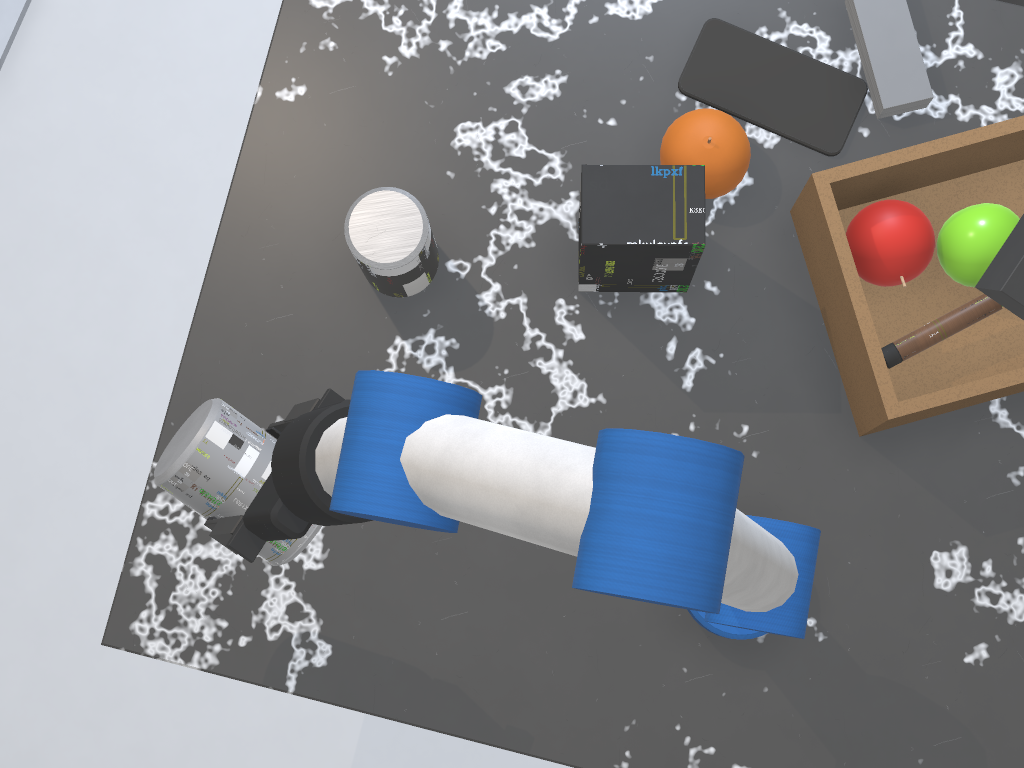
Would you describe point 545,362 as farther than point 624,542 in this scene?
Yes

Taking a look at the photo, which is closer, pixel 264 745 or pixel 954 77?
pixel 954 77

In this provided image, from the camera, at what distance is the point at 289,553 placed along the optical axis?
1137mm

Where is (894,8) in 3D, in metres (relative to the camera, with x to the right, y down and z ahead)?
(0.324, -0.318, 1.375)

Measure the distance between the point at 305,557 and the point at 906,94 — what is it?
24.99 inches

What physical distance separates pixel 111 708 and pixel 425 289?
3.124ft

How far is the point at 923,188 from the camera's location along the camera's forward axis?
4.525 ft

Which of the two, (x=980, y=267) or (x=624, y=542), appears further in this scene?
(x=980, y=267)

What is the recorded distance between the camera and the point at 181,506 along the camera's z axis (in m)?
1.36

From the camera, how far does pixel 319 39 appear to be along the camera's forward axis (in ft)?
4.64

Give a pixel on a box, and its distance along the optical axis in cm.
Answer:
[640, 227], 120.2 cm

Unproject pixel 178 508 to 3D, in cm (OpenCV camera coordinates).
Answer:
(-27.9, 10.4, 136.1)

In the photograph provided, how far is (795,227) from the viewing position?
137.8cm

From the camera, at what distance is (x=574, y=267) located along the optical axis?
4.531ft

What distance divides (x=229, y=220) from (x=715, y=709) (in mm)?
580

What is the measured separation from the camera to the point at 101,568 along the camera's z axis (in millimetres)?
2095

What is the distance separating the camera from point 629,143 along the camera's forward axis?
1.40 m

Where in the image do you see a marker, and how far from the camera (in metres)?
(939, 329), 1.316 metres

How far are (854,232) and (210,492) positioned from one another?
0.56m
